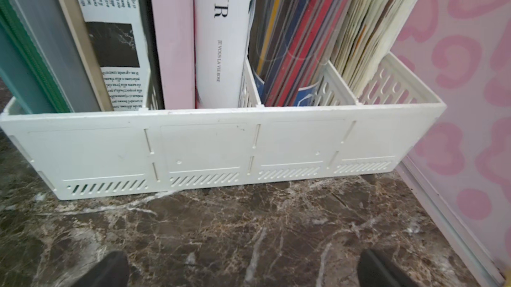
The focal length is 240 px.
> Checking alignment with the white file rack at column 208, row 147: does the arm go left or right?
Going by the photo, left.
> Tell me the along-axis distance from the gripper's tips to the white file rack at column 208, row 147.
The white file rack at column 208, row 147 is 0.100 m ahead.
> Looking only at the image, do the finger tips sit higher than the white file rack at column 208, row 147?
No.
